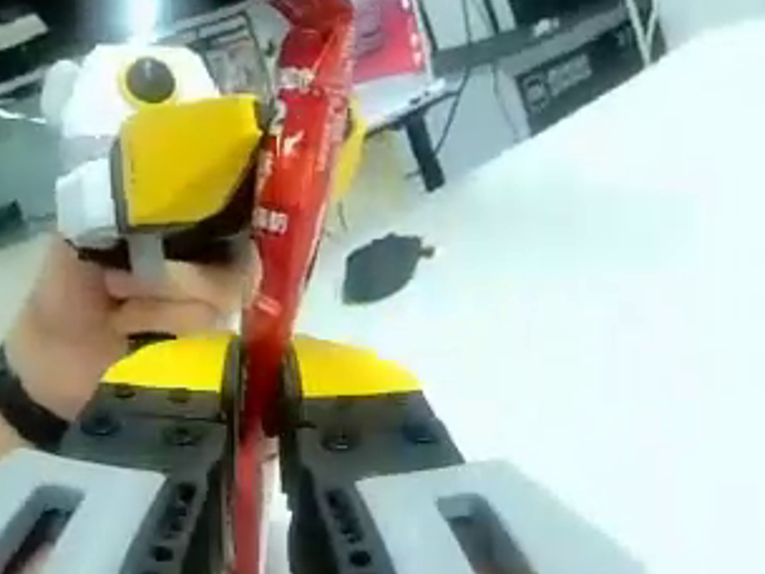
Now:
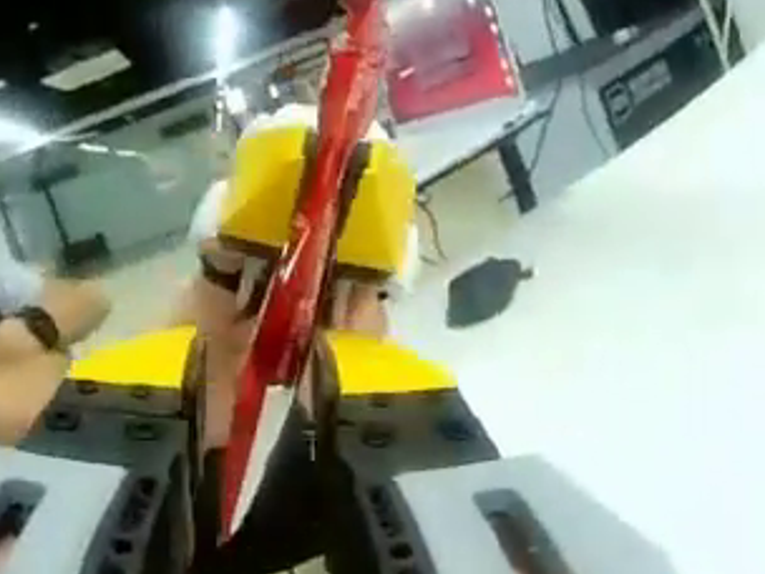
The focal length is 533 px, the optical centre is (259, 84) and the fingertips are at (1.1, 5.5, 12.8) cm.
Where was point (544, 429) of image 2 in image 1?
[465, 408]
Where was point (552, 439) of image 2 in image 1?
[476, 420]
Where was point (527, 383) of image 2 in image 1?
[429, 361]
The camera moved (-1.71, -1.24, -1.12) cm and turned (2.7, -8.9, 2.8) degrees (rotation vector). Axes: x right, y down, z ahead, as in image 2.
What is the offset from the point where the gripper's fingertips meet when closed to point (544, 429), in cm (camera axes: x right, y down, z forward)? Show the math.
Match in image 1: (465, 408)
Lens distortion: too large to triangulate
Depth ≈ 21.9 cm
Right of the camera ≈ 15.9 cm
Down from the camera ≈ 19.2 cm
Offset = (right, down, depth) - fingertips = (15.9, 19.2, 21.9) - (1.1, 5.5, 12.8) = (14.8, 13.7, 9.1) cm
Would the fingertips close on that exact spot? no
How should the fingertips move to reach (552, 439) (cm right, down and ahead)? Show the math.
Match in image 1: (476, 420)
Lens distortion: too large to triangulate
Depth ≈ 20.6 cm
Right of the camera ≈ 15.7 cm
Down from the camera ≈ 19.0 cm
Offset = (right, down, depth) - fingertips = (15.7, 19.0, 20.6) - (1.1, 5.5, 12.8) = (14.6, 13.5, 7.8) cm
Would the fingertips close on that exact spot? no
